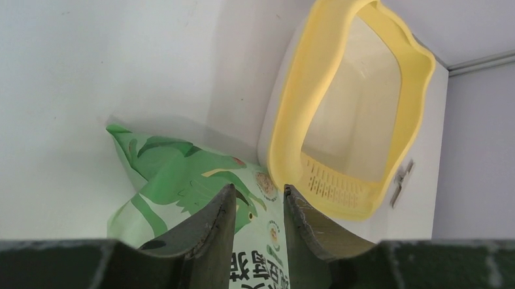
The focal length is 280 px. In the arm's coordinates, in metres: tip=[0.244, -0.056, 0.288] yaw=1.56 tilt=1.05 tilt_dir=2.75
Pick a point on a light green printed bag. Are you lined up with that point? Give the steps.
Light green printed bag: at (178, 171)
Spot straight below the gripper: (166, 181)
Gap right in the image: about 0.015 m
Gap up in the image: about 0.011 m
Image right, in the arm's axes = (cos(yaw), sin(yaw)) = (cos(1.56), sin(1.56)) = (0.011, 1.000)
Image up, in the arm's axes = (-sin(yaw), cos(yaw)) = (-1.000, 0.011)
Move = gap right * image right + gap up * image up = 0.015 * (0.011, 1.000) + 0.011 * (-1.000, 0.011) = (-0.011, 0.015) m
Goal = tip + move = (0.244, -0.056) + (-0.011, 0.015) = (0.233, -0.041) m
Length of the move = sqrt((-0.011)^2 + 0.015^2) = 0.019 m
Lined up (within 0.02 m)? 0.019 < 0.02, so yes
